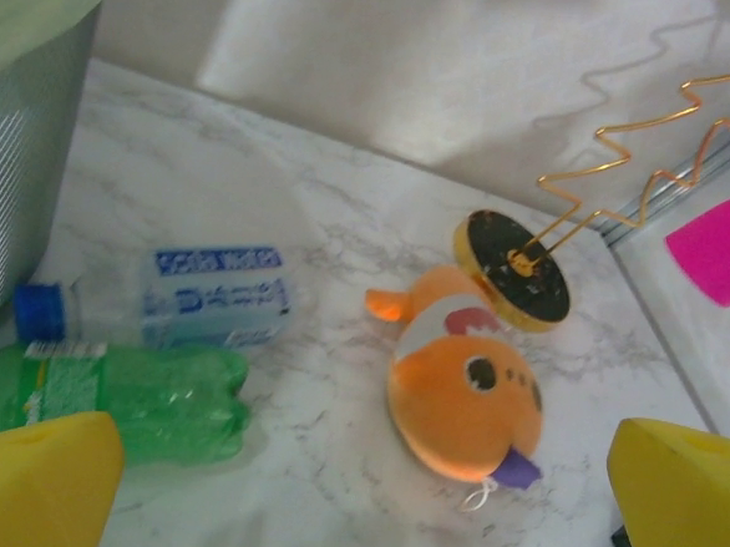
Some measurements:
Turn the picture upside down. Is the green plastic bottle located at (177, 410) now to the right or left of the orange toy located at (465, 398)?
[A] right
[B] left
A
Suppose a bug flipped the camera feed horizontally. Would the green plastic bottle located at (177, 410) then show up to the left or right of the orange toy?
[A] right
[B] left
A
